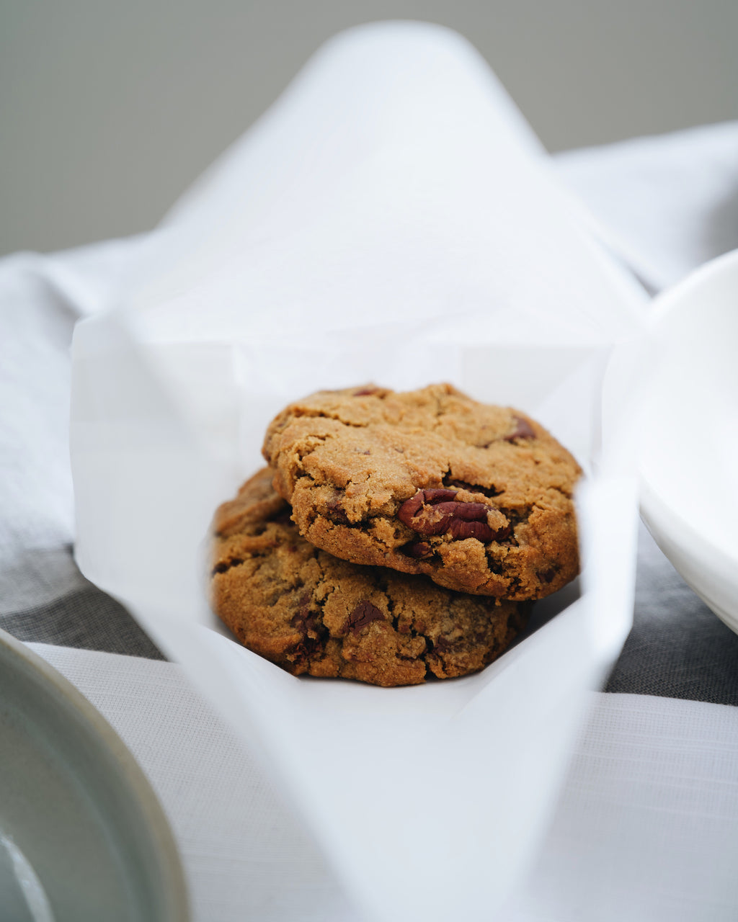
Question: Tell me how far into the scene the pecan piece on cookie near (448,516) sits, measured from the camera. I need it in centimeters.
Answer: 30.9cm

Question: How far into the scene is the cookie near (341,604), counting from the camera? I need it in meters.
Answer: 0.315m

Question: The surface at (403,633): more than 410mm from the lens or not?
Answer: no

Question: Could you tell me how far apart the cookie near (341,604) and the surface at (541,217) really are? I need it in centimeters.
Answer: 13.4cm

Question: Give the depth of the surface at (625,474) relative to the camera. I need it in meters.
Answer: 0.308m

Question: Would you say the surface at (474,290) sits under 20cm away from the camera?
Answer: no

